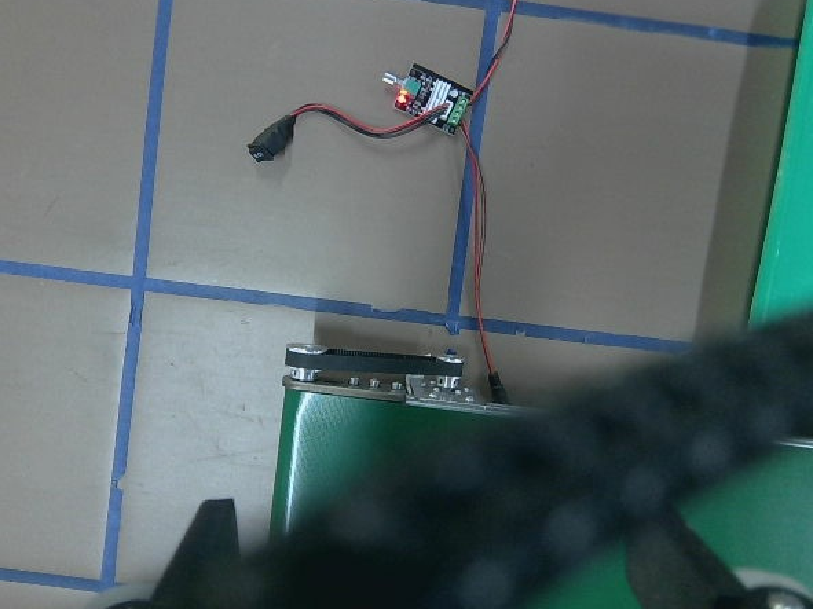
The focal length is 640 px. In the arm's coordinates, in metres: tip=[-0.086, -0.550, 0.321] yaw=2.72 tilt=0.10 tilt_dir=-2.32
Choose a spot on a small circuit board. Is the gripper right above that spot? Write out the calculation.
Small circuit board: pixel (423, 90)
Spot straight below the gripper: (426, 510)
Offset right in the picture ≈ 0.032 m
Offset up in the picture ≈ 0.192 m
Picture right, in the arm's axes = (cos(yaw), sin(yaw)) = (cos(2.72), sin(2.72)) = (-0.912, 0.409)
Picture up, in the arm's axes = (-sin(yaw), cos(yaw)) = (-0.409, -0.912)
Move = offset right × picture right + offset up × picture up = 0.032 × (-0.912, 0.409) + 0.192 × (-0.409, -0.912) = (-0.108, -0.162) m
Goal = tip + move = (-0.086, -0.550) + (-0.108, -0.162) = (-0.194, -0.712) m
Distance to move = √((-0.108)² + (-0.162)²) = 0.195 m
Lined up (within 0.02 m)? 0.195 ≥ 0.02, so no
